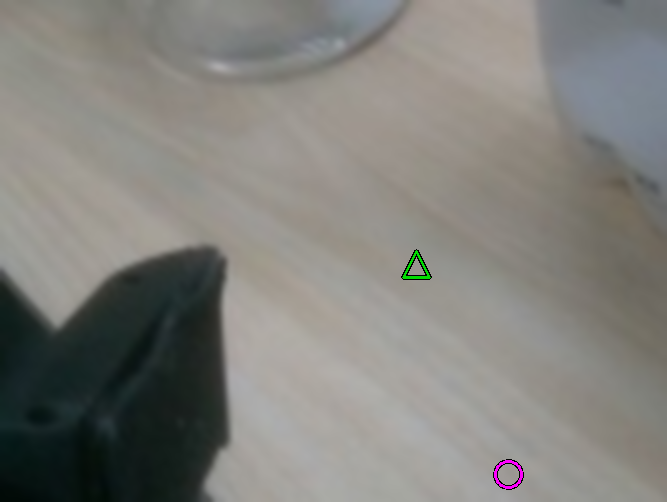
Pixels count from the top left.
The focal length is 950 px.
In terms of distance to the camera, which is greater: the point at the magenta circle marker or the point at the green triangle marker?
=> The point at the green triangle marker.
